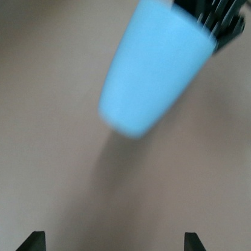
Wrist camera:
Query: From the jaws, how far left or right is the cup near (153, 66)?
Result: 3.1 centimeters to the right, more or less.
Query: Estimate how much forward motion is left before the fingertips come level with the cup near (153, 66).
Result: Approximately 6.8 centimeters.
